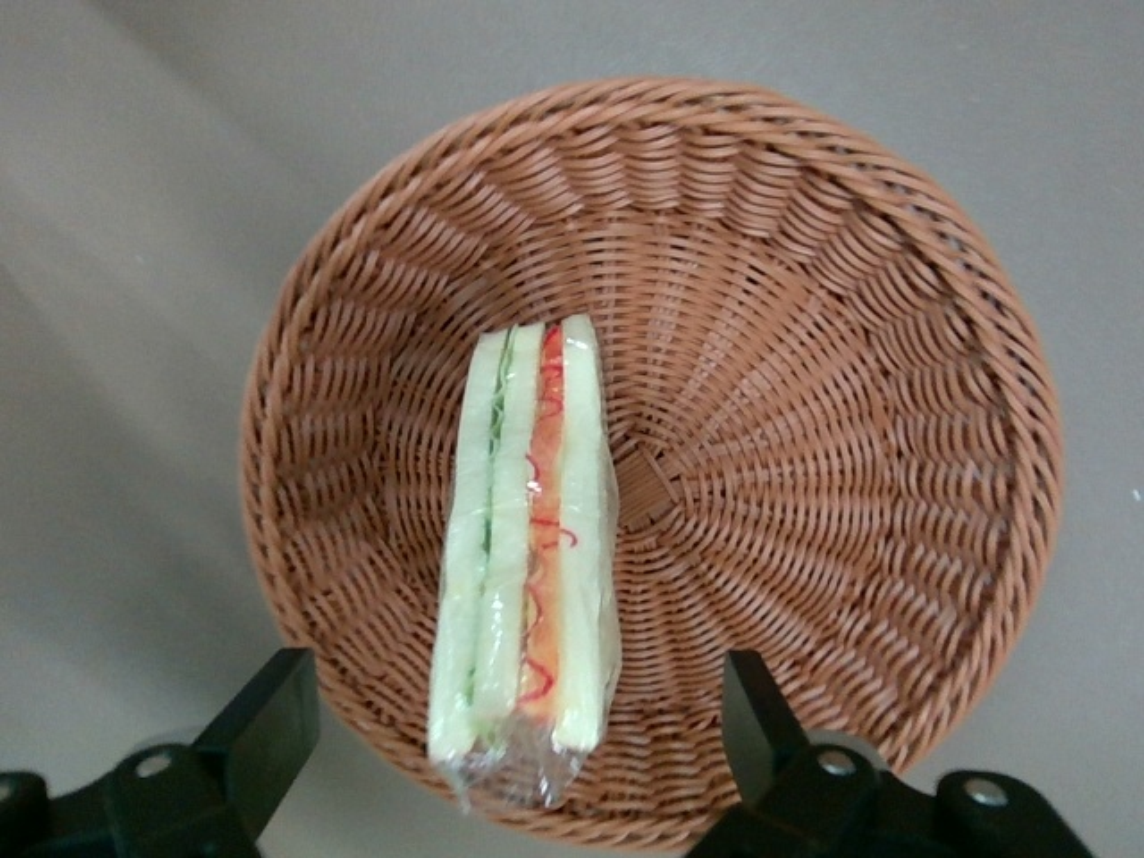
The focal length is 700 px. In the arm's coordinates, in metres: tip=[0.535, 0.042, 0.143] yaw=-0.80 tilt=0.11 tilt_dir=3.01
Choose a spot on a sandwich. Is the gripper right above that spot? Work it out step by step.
Sandwich: pixel (528, 555)
Where the gripper would land: (549, 575)
Offset right in the picture ≈ -0.007 m
Offset up in the picture ≈ 0.004 m
Picture right, in the arm's axes = (cos(yaw), sin(yaw)) = (cos(-0.80), sin(-0.80)) = (0.697, -0.717)
Picture up, in the arm's axes = (-sin(yaw), cos(yaw)) = (0.717, 0.697)
Move = offset right × picture right + offset up × picture up = -0.007 × (0.697, -0.717) + 0.004 × (0.717, 0.697) = (-0.002, 0.008) m
Target = tip + move = (0.535, 0.042) + (-0.002, 0.008) = (0.533, 0.050) m
Length of the move = √((-0.002)² + 0.008²) = 0.008 m
Lined up (within 0.02 m)? 0.008 < 0.02, so yes
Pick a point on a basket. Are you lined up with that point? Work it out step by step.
Basket: pixel (841, 410)
Where the gripper would land: (549, 575)
Offset right in the picture ≈ 0.106 m
Offset up in the picture ≈ 0.035 m
Picture right, in the arm's axes = (cos(yaw), sin(yaw)) = (cos(-0.80), sin(-0.80)) = (0.697, -0.717)
Picture up, in the arm's axes = (-sin(yaw), cos(yaw)) = (0.717, 0.697)
Move = offset right × picture right + offset up × picture up = 0.106 × (0.697, -0.717) + 0.035 × (0.717, 0.697) = (0.099, -0.052) m
Target = tip + move = (0.535, 0.042) + (0.099, -0.052) = (0.634, -0.010) m
Length of the move = √(0.099² + (-0.052)²) = 0.112 m
Lined up (within 0.02 m)? 0.112 ≥ 0.02, so no
